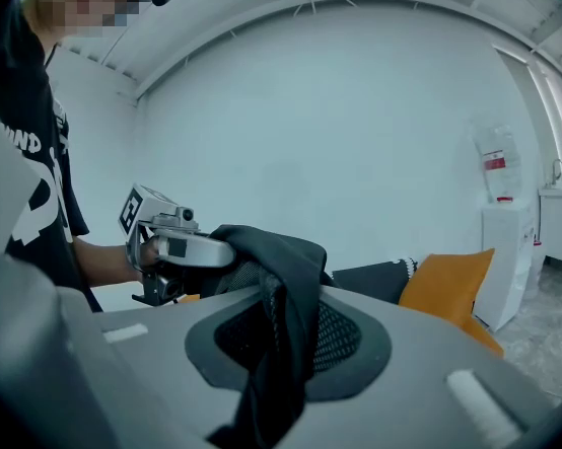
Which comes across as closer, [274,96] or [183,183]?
[274,96]

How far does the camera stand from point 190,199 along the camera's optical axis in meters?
1.147

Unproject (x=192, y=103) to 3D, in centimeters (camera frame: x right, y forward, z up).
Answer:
(-85.1, 108.2, 109.6)

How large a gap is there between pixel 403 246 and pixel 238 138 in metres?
1.280

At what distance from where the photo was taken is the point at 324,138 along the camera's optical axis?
2.650ft

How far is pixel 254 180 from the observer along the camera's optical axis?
3.167 feet

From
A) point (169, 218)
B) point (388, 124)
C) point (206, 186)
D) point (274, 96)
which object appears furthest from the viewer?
point (206, 186)

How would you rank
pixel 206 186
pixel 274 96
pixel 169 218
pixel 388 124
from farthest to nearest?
pixel 206 186 → pixel 274 96 → pixel 388 124 → pixel 169 218

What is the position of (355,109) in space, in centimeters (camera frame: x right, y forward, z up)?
(45.0, 72.6, 69.7)

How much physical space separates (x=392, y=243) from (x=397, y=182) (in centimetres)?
35.7

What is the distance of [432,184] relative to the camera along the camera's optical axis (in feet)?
2.143

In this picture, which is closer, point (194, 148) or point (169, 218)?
point (169, 218)

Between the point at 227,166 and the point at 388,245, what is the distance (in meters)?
1.159

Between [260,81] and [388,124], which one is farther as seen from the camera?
[260,81]

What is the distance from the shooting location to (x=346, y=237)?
84.5cm

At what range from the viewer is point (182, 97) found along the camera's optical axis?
112.3cm

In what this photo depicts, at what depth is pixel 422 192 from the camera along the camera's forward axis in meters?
0.680

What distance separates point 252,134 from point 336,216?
2.535 ft

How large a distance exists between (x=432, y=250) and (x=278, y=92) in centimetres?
145.6

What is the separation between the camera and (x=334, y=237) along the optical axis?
0.866 metres

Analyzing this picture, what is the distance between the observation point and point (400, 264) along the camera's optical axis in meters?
0.741

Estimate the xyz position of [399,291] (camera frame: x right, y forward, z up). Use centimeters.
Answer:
(64.8, 69.2, -39.0)

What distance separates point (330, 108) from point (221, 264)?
3.417 ft
